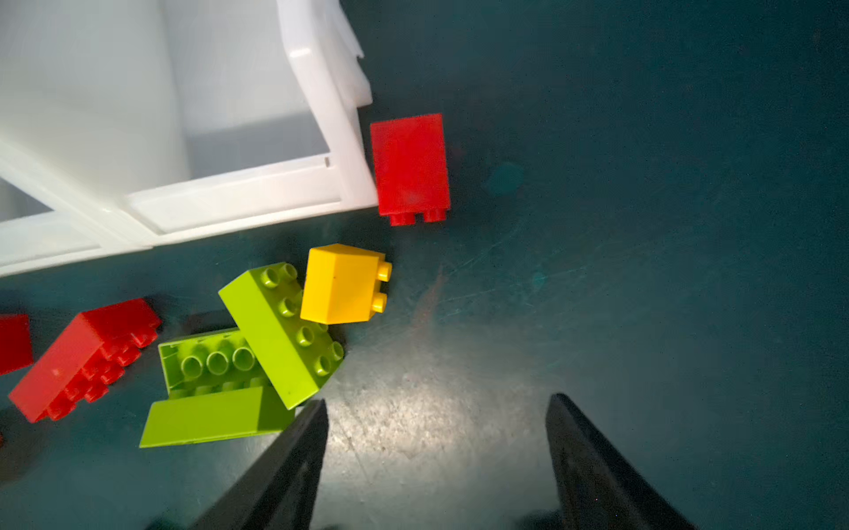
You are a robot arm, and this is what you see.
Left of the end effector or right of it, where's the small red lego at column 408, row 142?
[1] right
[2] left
2
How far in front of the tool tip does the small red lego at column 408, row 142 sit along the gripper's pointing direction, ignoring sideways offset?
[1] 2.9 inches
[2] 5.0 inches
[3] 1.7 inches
1
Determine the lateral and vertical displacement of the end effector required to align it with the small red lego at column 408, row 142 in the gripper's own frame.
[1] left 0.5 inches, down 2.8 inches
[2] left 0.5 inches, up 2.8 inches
2
